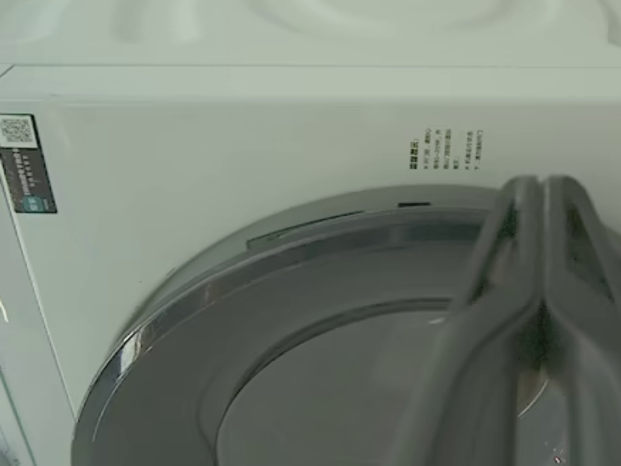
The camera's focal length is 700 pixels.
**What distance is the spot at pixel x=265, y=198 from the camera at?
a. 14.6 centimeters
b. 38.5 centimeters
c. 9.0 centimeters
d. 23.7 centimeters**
b.

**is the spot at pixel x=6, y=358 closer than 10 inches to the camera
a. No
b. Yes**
a.

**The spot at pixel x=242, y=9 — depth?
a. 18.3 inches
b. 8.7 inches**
a.

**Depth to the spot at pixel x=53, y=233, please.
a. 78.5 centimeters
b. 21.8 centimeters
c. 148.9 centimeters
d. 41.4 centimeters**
d.

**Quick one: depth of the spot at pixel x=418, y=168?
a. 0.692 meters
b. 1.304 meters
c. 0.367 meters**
c.

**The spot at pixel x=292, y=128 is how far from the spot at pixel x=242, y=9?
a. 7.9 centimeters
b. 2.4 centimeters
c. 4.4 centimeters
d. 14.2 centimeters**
d.

